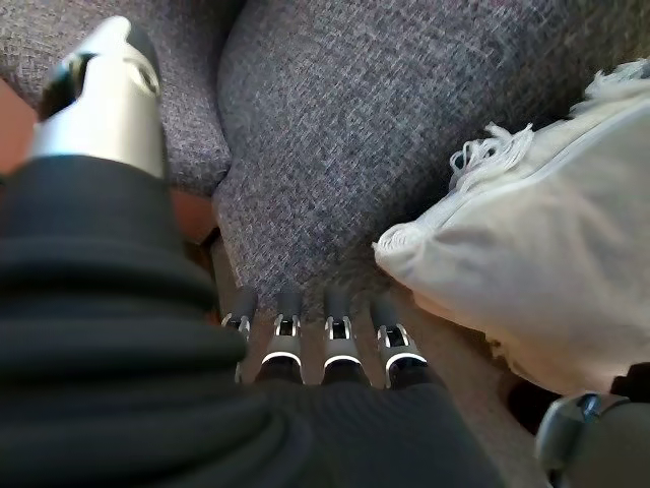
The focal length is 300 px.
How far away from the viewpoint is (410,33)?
21.4cm

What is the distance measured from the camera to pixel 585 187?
0.175 m

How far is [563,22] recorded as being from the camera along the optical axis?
180mm

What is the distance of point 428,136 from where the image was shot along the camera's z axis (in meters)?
0.200

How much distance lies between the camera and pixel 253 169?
0.982 feet

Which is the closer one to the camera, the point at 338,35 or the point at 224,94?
the point at 338,35

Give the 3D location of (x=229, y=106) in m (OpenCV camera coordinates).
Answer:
(-0.089, -0.181, 0.386)

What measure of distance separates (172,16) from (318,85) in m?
0.306

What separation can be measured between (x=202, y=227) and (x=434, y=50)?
0.894 metres

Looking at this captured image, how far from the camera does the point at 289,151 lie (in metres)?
0.262

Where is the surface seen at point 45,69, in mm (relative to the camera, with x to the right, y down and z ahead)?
(-236, -166, 277)

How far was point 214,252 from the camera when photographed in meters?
0.975

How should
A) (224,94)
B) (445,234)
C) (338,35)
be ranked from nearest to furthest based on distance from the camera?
1. (445,234)
2. (338,35)
3. (224,94)

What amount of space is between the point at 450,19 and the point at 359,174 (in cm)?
11.6

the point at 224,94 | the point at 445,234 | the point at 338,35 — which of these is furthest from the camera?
the point at 224,94

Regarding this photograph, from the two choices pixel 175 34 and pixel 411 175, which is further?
pixel 175 34

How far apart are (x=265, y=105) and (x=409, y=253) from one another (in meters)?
0.223

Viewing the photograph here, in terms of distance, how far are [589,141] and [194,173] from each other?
0.321 meters

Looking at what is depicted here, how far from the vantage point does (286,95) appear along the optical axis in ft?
0.945

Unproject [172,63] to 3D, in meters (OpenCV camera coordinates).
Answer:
(-0.159, -0.232, 0.380)

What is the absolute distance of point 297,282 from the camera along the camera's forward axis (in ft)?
0.777

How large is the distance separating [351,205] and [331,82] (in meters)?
0.111

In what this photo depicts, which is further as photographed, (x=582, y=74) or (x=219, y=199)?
(x=219, y=199)
